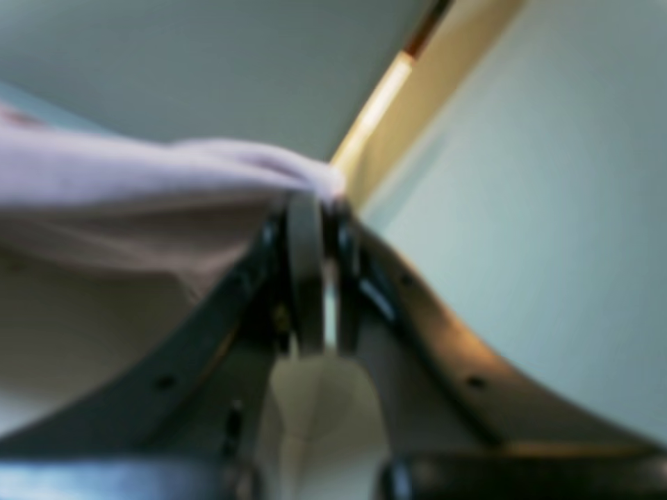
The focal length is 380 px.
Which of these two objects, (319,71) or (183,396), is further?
(319,71)

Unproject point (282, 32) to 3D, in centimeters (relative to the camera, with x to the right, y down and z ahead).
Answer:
(-5.3, -22.4, 39.1)

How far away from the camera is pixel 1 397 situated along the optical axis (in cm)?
32.0

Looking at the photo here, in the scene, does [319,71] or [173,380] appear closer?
[173,380]

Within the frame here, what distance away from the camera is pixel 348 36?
1.252 ft

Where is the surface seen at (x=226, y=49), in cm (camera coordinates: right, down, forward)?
(-11.5, -21.6, 40.6)

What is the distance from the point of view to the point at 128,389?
0.180 feet

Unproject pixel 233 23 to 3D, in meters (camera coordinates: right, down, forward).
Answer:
(-0.103, -0.234, 0.389)

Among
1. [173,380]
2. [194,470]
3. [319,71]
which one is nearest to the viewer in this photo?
[194,470]

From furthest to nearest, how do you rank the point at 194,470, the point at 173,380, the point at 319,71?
the point at 319,71 → the point at 173,380 → the point at 194,470

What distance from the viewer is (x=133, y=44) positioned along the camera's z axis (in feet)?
1.352

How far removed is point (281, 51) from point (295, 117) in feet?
0.232

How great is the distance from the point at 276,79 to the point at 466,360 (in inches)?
16.54

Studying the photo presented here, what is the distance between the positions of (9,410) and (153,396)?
0.386 meters

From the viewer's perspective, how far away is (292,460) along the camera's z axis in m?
0.408

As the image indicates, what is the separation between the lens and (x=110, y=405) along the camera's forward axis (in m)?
0.052

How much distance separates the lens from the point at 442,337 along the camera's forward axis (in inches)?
2.59

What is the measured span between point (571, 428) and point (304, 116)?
0.439 metres

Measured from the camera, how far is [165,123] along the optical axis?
47.3 cm

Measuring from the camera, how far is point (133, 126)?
1.575 feet

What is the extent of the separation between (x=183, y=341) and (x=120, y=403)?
0.049 feet

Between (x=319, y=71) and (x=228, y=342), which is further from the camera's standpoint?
(x=319, y=71)

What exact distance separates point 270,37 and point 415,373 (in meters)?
0.416
